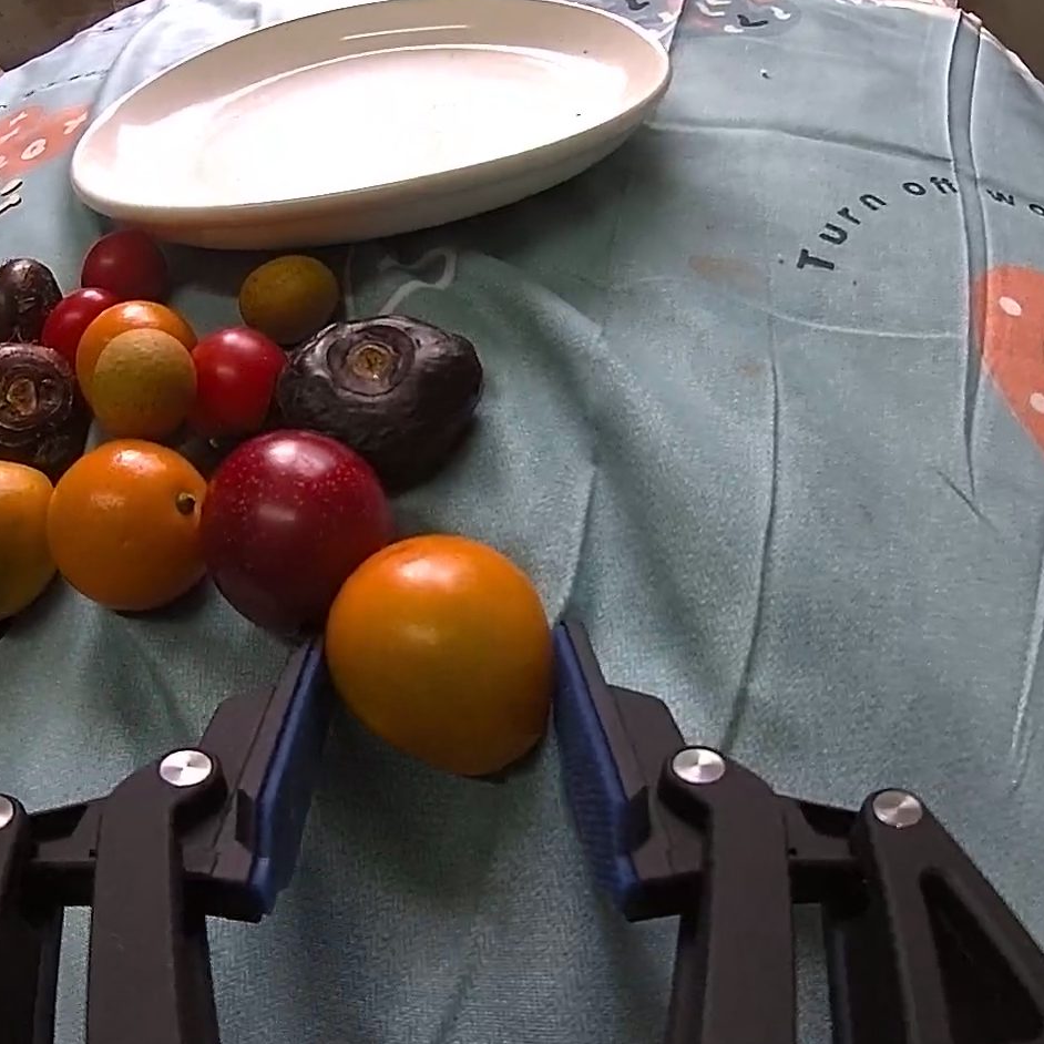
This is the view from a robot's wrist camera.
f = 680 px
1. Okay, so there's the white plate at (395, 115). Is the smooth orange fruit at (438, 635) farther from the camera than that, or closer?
Closer.
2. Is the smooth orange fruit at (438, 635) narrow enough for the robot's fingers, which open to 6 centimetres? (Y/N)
Y.
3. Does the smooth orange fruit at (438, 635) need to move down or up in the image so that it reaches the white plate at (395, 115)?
Up.
